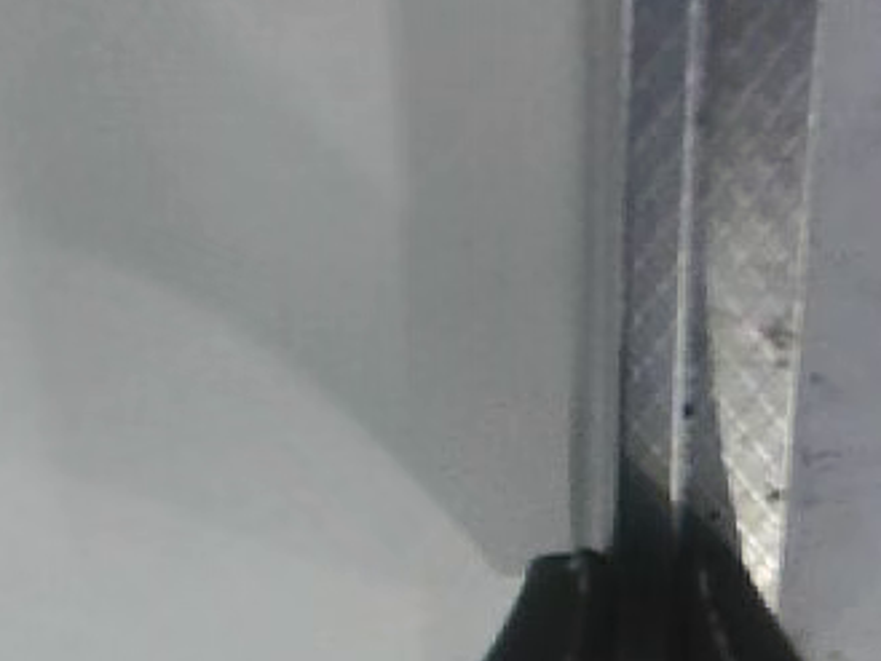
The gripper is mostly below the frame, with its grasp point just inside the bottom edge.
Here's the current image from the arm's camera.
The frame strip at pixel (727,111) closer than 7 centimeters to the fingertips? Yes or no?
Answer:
yes
